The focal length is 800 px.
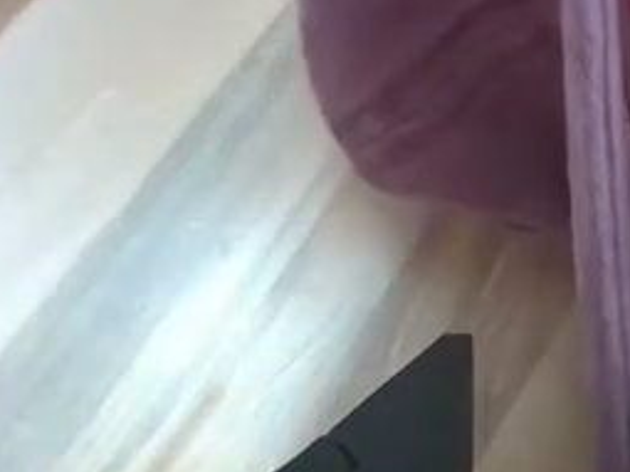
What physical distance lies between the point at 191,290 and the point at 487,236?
6.0 centimetres

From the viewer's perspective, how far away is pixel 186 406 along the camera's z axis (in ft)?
0.53

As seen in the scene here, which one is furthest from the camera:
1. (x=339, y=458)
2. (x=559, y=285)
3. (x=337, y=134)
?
(x=559, y=285)

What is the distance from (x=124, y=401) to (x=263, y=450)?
28mm

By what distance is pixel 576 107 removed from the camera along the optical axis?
0.09 meters

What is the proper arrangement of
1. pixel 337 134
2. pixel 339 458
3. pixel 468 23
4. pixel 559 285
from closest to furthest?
pixel 339 458 → pixel 468 23 → pixel 337 134 → pixel 559 285

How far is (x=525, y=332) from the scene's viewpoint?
0.523 ft

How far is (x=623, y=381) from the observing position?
3.43 inches

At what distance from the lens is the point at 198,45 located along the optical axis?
181mm

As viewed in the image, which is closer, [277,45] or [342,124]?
[342,124]

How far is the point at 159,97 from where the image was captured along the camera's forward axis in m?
0.18

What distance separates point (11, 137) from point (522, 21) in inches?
4.34

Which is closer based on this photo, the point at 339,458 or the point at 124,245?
the point at 339,458

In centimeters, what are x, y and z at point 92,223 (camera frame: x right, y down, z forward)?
(-4.2, -0.2, 17.2)

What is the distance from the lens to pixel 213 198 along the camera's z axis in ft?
0.56

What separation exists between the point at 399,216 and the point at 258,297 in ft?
0.11

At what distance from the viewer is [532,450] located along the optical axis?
0.503 feet

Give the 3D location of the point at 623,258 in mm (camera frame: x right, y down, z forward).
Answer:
(35, 3, 87)

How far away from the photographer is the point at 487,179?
0.446 ft

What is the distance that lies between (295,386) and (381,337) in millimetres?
19

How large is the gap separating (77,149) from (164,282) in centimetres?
3.3

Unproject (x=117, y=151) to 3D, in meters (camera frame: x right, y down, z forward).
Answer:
(-0.039, -0.017, 0.176)
